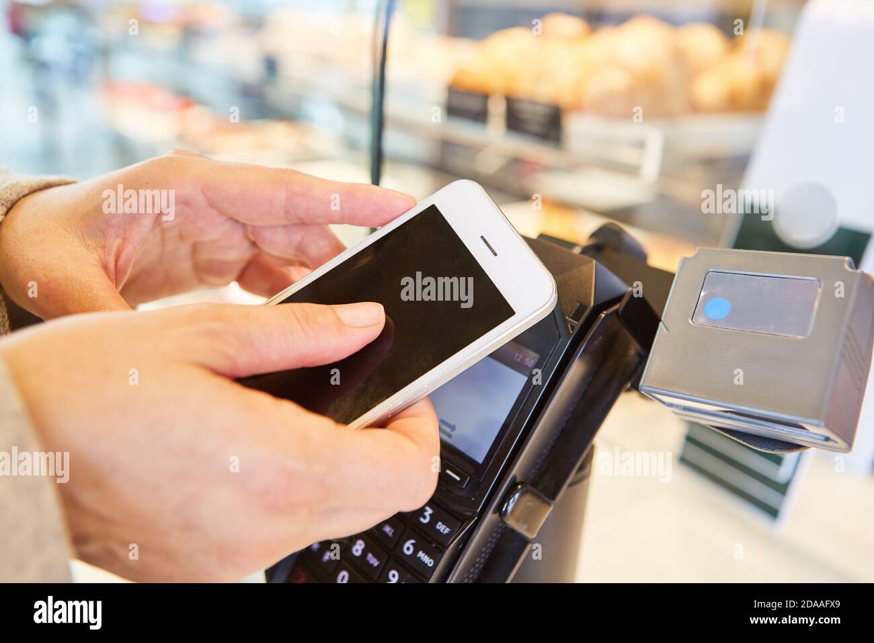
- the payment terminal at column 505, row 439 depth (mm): 281
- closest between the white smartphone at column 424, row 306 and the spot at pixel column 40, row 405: spot at pixel column 40, row 405
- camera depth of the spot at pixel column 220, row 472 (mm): 224
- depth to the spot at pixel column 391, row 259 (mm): 312
